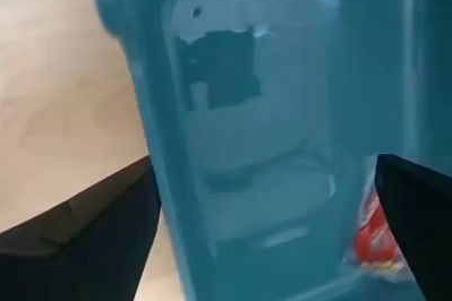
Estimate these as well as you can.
1. What lateral correction lines the TCP up with the teal bin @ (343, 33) (centimeters)? Digits only. Count right as positive.
3.3
2. Along the gripper's pointing direction, would the teal bin lie beyond a 2.5 cm advance?
yes
